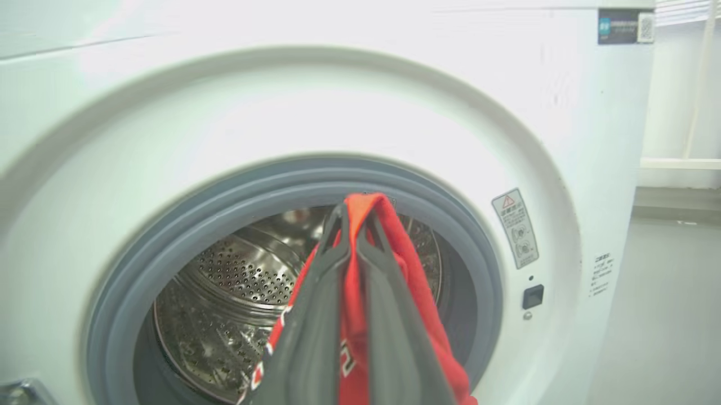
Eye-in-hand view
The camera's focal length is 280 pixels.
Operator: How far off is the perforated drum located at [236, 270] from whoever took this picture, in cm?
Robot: Estimated at 60.0 cm.
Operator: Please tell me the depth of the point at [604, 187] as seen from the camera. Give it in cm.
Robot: Looks like 23.2 cm.
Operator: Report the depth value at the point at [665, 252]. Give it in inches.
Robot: I'd estimate 39.6 in.
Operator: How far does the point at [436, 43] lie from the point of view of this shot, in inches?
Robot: Close to 6.4 in.
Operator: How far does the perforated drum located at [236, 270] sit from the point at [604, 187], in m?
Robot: I get 0.623 m.
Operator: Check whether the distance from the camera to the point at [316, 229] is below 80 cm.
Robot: Yes.
